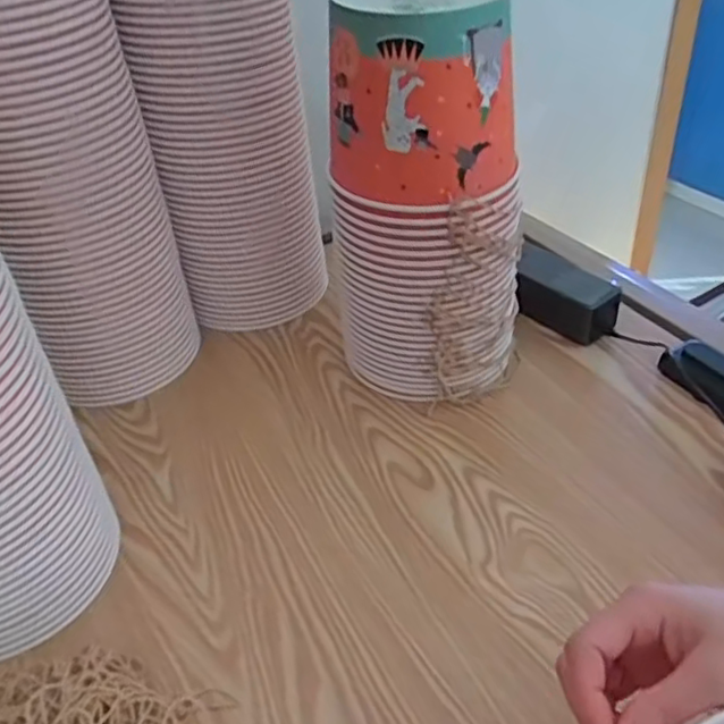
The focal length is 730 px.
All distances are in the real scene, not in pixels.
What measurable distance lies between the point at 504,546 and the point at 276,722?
0.202m

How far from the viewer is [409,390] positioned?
2.208ft

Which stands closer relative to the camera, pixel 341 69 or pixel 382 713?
pixel 382 713

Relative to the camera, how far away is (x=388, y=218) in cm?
57.0

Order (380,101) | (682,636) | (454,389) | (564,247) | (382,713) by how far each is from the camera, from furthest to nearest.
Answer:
(564,247)
(454,389)
(380,101)
(382,713)
(682,636)

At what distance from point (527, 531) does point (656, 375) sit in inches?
8.93

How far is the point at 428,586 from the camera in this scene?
0.526 meters

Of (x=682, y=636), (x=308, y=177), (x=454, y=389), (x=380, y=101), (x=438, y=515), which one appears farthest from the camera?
(x=308, y=177)

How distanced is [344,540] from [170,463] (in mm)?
174

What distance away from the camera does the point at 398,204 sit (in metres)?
0.557

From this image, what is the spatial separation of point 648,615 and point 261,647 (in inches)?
10.77

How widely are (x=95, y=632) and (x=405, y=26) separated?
45.9 cm

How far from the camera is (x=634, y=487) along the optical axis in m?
0.573

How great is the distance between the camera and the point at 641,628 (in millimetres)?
327

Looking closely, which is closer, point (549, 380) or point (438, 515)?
point (438, 515)

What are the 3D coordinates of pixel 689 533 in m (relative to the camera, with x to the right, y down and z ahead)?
(0.246, 0.129, 0.537)

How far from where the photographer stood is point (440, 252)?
1.883ft

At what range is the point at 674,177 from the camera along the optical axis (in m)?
2.461

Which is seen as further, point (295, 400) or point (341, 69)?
point (295, 400)

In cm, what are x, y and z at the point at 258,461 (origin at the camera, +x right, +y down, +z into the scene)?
(-8.8, 8.5, 63.3)

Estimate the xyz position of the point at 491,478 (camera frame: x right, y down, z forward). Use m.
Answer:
(0.107, 0.095, 0.595)

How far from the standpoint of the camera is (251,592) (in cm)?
53.4

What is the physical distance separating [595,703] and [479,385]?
14.71 inches
